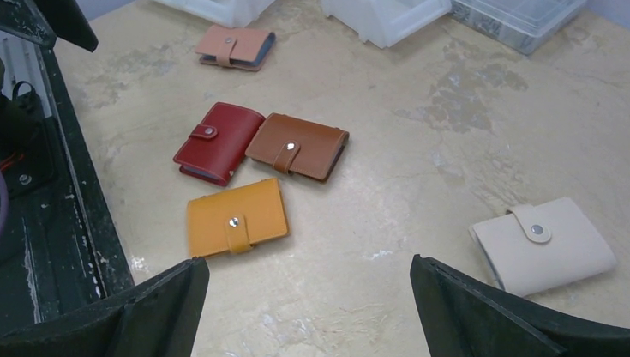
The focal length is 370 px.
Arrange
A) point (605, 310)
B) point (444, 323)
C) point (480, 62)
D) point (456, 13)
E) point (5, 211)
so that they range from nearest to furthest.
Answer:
1. point (444, 323)
2. point (605, 310)
3. point (5, 211)
4. point (480, 62)
5. point (456, 13)

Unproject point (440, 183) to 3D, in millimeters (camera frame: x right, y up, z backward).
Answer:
(139, -5, -414)

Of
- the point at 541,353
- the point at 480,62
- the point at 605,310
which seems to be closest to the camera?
the point at 541,353

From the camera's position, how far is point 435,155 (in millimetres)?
434

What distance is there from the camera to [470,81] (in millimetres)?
490

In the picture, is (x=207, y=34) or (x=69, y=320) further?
(x=207, y=34)

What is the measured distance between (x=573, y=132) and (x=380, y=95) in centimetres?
23.1

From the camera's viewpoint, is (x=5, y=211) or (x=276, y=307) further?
(x=5, y=211)

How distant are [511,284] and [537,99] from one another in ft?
0.841

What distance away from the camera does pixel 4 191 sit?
413 millimetres

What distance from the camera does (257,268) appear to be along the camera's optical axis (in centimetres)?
38.7

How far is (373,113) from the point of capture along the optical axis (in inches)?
18.90

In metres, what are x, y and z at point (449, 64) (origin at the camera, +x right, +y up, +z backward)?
(0.185, 0.156, -0.511)

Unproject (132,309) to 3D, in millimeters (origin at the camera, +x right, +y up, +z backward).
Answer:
(-43, -31, -87)

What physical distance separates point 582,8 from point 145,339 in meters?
0.686

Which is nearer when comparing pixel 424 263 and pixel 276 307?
pixel 424 263

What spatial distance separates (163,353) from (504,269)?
0.314 meters

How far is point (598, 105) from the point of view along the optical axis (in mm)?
444

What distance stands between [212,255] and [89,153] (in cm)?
26.7

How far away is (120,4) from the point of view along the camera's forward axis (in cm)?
73.1

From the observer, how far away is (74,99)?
0.575 meters

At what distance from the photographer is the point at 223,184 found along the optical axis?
1.450 feet

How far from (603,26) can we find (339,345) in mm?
554
